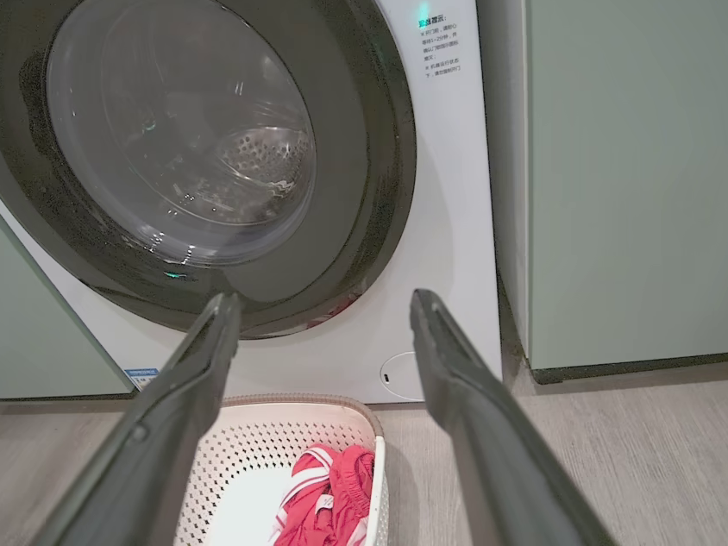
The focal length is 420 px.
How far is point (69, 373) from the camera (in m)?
0.746
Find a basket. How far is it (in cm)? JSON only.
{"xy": [266, 428], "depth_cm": 59.0}
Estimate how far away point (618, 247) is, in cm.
44.5
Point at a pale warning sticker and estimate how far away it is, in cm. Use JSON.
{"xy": [438, 29], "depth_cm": 34.7}
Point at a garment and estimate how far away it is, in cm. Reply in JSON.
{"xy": [327, 501], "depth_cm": 49.4}
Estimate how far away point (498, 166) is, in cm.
45.6
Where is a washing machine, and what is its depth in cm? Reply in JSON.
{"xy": [197, 85], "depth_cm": 43.4}
